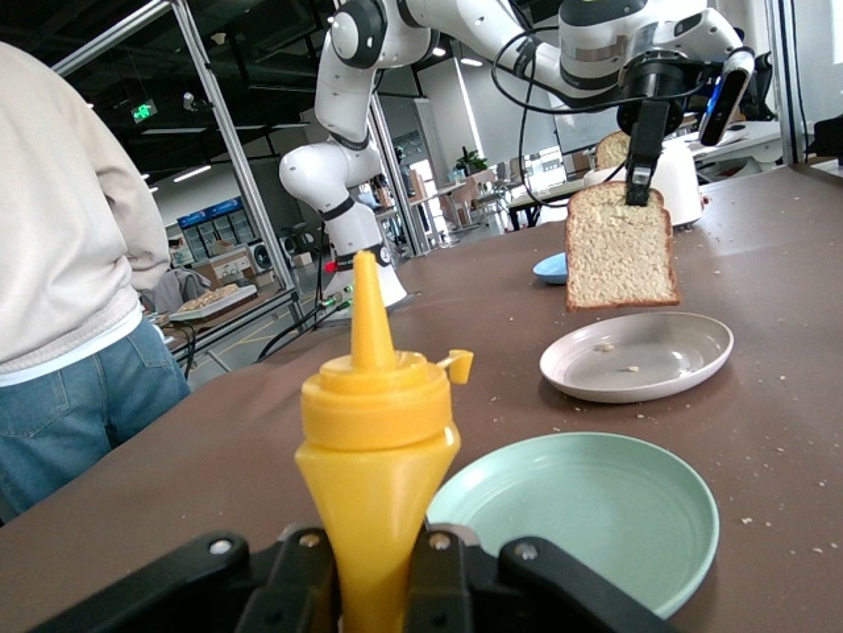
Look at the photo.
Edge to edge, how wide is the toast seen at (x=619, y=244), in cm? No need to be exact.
Approx. 10 centimetres
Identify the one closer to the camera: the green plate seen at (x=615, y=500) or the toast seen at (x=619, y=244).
The green plate
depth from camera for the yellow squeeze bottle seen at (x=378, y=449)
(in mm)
Approx. 114 millimetres
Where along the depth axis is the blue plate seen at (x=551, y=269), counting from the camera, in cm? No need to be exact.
Approx. 102 centimetres
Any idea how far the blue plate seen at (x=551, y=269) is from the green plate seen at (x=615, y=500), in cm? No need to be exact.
Approx. 70 centimetres
